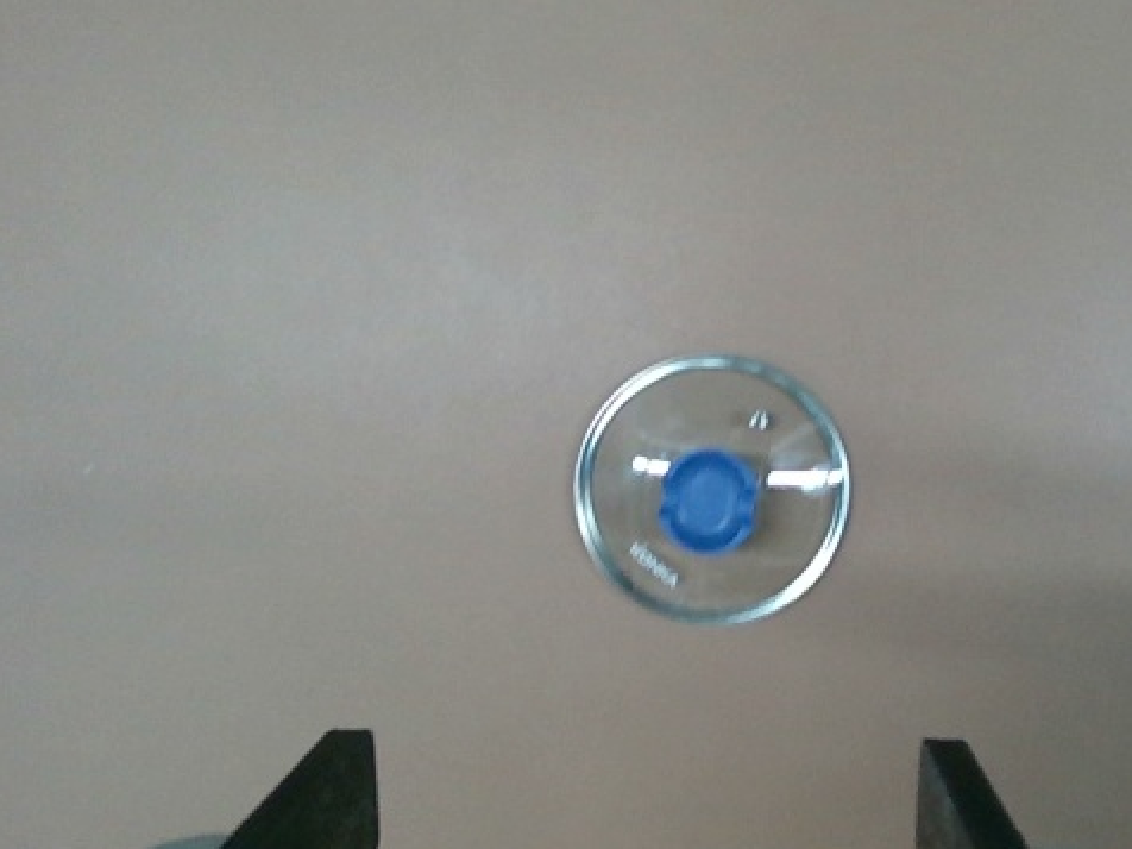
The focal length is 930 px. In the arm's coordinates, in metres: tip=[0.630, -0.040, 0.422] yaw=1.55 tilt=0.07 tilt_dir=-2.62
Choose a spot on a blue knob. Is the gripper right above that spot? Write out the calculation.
Blue knob: pixel (707, 514)
Spot straight below the gripper: (715, 535)
Offset right in the image ~ -0.004 m
Offset up in the image ~ 0.012 m
Image right, in the arm's axes = (cos(yaw), sin(yaw)) = (cos(1.55), sin(1.55)) = (0.021, 1.000)
Image up, in the arm's axes = (-sin(yaw), cos(yaw)) = (-1.000, 0.021)
Move = offset right * image right + offset up * image up = -0.004 * (0.021, 1.000) + 0.012 * (-1.000, 0.021) = (-0.012, -0.004) m
New position = tip + move = (0.630, -0.040) + (-0.012, -0.004) = (0.618, -0.044) m
Distance to move = sqrt((-0.012)**2 + (-0.004)**2) = 0.013 m
Lined up (within 0.02 m)? 0.013 < 0.02, so yes
